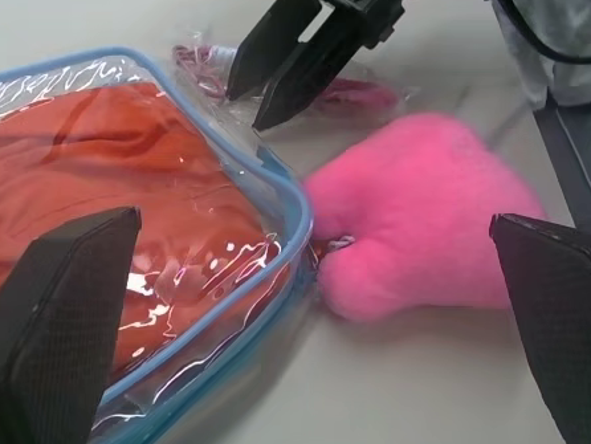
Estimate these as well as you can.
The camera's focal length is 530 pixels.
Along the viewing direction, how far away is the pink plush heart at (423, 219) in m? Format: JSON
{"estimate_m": 0.213}

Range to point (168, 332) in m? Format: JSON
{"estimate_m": 0.193}

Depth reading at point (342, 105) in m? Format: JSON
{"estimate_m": 0.291}

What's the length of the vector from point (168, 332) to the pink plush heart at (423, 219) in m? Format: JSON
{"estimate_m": 0.108}

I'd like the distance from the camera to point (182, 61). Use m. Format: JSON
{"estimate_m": 0.304}

